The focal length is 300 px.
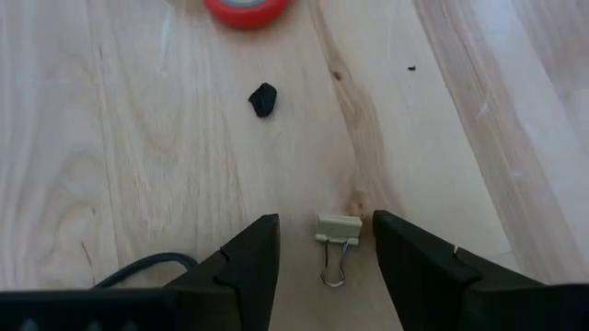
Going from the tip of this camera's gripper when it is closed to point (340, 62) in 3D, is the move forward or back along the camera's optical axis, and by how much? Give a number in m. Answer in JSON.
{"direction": "forward", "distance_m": 0.020}

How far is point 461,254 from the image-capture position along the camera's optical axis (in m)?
0.071

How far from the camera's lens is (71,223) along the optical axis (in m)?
0.109

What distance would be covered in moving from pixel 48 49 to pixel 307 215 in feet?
0.416

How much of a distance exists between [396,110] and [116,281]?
0.414ft

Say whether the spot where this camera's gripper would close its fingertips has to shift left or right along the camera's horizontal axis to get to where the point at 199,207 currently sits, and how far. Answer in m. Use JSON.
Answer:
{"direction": "left", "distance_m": 0.047}

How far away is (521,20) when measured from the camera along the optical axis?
0.139 metres

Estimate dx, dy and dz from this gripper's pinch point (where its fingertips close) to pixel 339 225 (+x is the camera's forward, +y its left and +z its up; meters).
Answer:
(0.002, -0.006, -0.002)

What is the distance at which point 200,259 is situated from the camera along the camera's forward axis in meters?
0.109

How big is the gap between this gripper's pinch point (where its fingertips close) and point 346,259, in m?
0.018

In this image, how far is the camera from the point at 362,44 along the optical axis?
0.131 meters

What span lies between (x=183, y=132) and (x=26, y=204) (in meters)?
0.062

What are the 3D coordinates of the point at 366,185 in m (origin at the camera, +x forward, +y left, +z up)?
(0.119, -0.028, -0.006)

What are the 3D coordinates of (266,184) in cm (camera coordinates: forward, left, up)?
(11.7, 1.2, -0.6)

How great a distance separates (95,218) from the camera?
0.361 ft

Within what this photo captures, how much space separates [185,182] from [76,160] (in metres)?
0.043

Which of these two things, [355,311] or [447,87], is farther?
[447,87]

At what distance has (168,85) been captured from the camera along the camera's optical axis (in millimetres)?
122

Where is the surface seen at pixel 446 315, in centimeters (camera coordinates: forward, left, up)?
(6.3, -3.2, -3.2)

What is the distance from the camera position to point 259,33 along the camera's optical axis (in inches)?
5.10

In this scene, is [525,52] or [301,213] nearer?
[301,213]

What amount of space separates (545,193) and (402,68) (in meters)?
0.079

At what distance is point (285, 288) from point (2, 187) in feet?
0.368

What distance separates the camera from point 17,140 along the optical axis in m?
0.114
